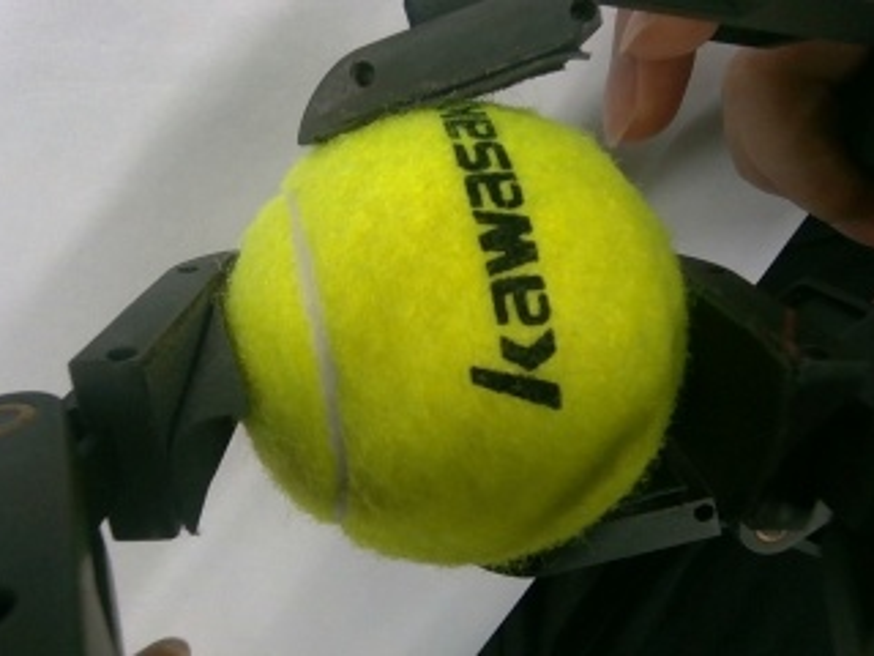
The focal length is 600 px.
How far back from the lens is the tennis ball located at (454, 318)? Round it.
Answer:
7 centimetres.
How far should the jaws open to grab the tennis ball located at (454, 318)? Round it.
Answer:
6 centimetres.
